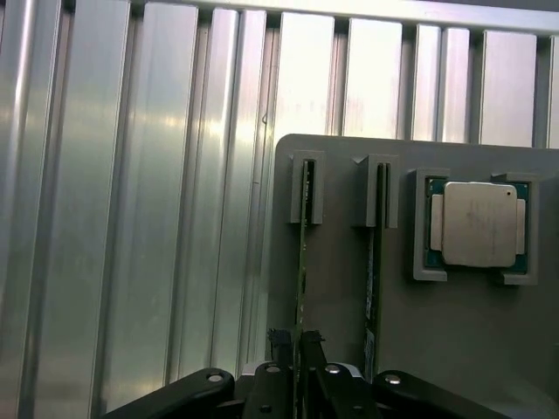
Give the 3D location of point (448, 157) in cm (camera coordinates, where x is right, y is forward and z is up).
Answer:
(9.4, 18.9, 3.1)

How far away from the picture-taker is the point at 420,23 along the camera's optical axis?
0.20 metres

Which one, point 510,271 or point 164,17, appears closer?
point 510,271

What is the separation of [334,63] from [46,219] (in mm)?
186

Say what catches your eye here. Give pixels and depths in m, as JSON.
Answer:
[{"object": "grey holder", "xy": [381, 218], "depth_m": 0.162}, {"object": "processor", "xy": [476, 223], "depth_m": 0.173}, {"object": "ram", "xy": [303, 253], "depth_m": 0.169}, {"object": "ribbed aluminium counter", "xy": [156, 219], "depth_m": 0.191}]

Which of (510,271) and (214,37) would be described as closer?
(510,271)

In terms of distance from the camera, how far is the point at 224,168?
0.19m

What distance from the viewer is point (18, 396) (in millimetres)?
185

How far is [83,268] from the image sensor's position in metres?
0.19

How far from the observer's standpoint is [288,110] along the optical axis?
195 millimetres

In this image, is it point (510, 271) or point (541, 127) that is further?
point (541, 127)

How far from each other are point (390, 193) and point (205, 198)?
0.10 m

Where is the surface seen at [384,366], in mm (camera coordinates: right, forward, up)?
(57, 183, -82)

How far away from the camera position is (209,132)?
0.19 meters

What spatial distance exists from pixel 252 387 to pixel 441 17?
0.720ft

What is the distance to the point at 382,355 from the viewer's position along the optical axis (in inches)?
7.22

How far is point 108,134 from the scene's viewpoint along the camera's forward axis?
0.19m

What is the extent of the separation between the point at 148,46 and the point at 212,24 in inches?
1.54
